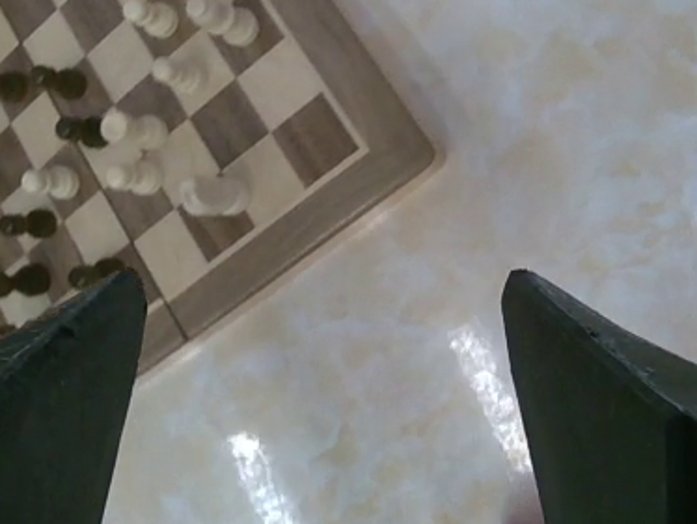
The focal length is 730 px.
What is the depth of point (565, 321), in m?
0.113
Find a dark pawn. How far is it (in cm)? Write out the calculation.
Position in the image: (68, 82)
Edges: (31, 81), (85, 84)
Span in pixels = √((85 − 31)² + (84 − 81)²) = 54 px
Real span ≈ 2.6 cm
Distance = focal length × real span / span in pixels = 730 × 2.6 / 54 = 35.1 cm
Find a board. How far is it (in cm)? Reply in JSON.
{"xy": [295, 114], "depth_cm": 32.3}
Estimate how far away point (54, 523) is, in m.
0.101
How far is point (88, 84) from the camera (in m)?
0.362
